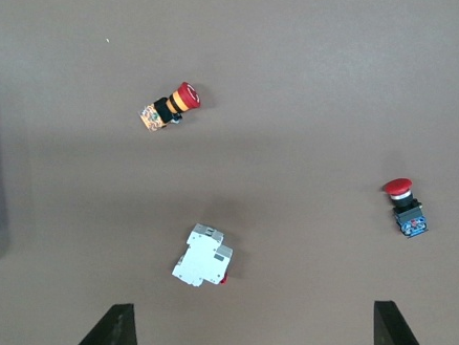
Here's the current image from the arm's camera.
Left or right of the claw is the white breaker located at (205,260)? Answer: Left.
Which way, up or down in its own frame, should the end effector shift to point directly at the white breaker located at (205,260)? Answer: Down.
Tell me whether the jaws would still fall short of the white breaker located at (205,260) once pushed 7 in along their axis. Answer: Yep.
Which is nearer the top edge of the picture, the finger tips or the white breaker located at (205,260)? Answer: The white breaker located at (205,260).
